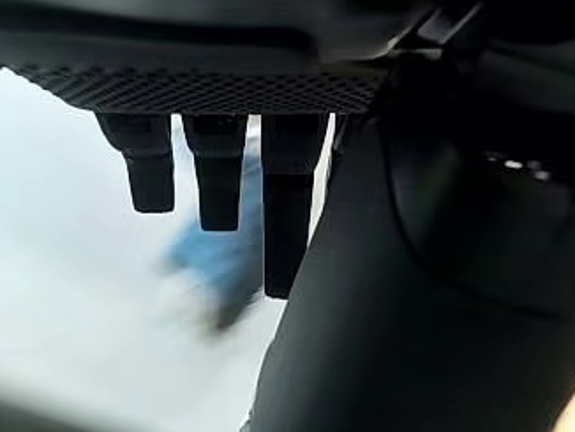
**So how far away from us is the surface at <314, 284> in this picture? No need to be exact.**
Approx. 3 inches

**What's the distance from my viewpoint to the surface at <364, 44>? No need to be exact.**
Approx. 3 inches

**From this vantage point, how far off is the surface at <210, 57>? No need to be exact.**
Approx. 3 inches

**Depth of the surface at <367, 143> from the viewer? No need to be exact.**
Approx. 3 inches

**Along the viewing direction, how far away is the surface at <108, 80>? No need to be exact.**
Approx. 3 inches

